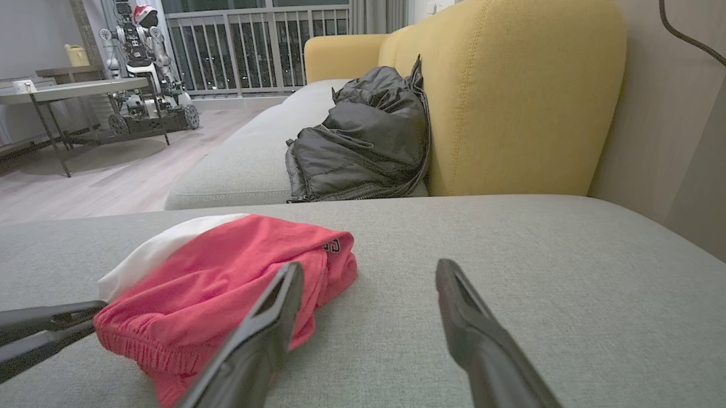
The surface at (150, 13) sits 275.1 centimetres from the camera.
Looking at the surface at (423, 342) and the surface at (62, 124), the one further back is the surface at (62, 124).
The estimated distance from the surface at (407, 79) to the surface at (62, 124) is 278.1 centimetres.
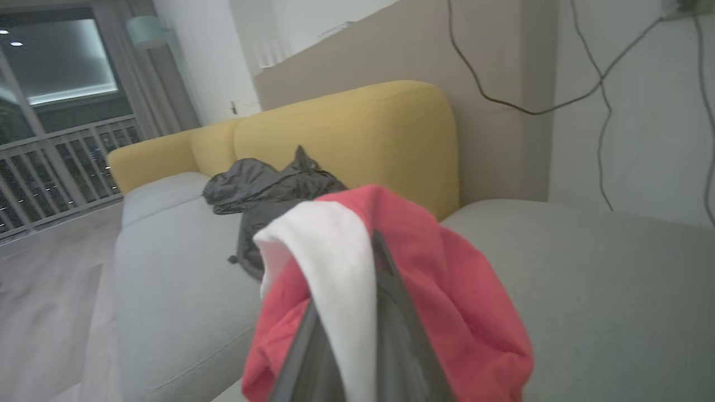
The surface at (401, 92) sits 64.7 centimetres from the camera.
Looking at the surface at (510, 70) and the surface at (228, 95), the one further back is the surface at (228, 95).
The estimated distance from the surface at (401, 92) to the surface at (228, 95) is 192.3 centimetres.
